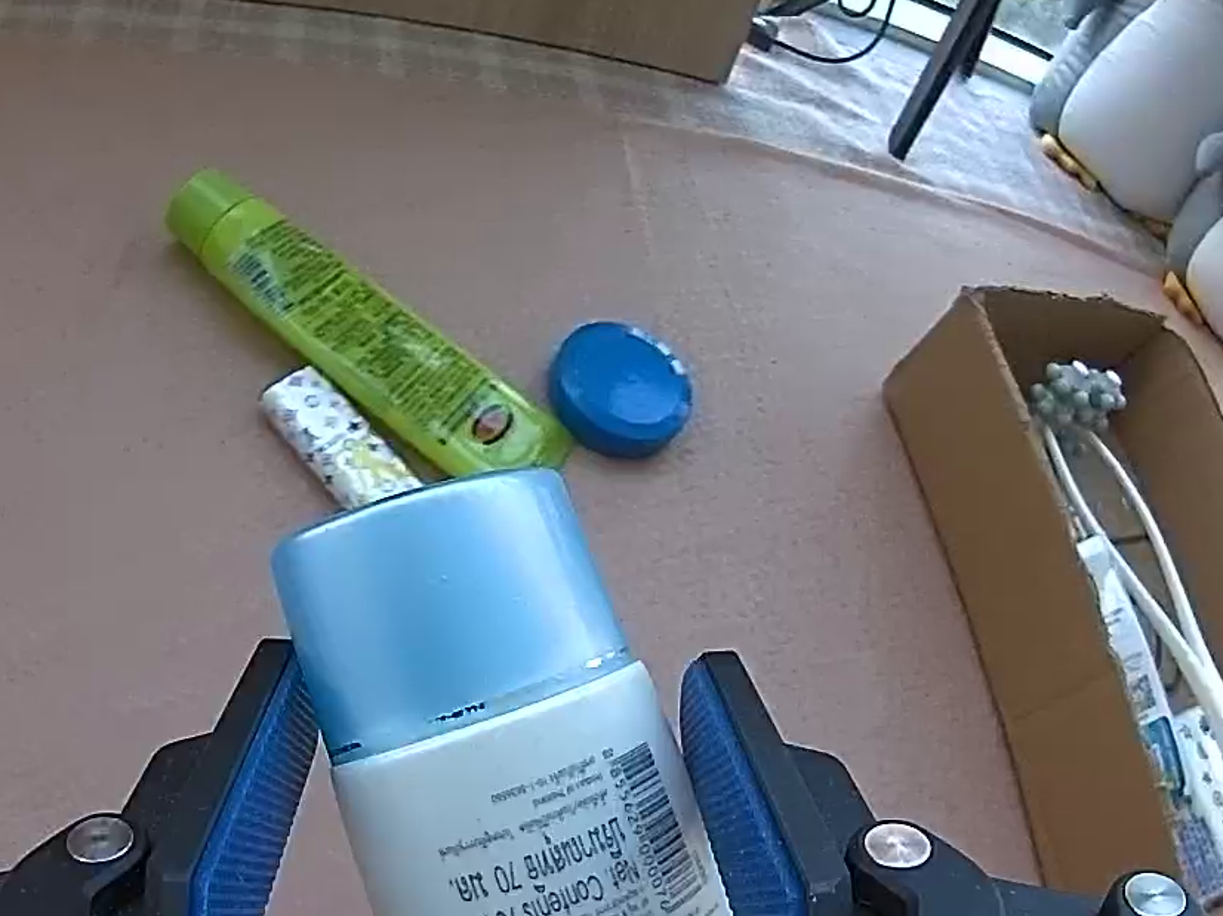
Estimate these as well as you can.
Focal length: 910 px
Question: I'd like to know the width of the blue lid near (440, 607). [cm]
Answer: 3.7 cm

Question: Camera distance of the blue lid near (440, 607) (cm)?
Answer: 9.9 cm

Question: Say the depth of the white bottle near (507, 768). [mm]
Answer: 93 mm

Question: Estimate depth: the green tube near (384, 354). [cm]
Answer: 28.4 cm

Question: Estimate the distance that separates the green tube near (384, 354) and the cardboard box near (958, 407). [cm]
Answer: 20.9 cm

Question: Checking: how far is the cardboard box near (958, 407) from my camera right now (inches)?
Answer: 12.2 in

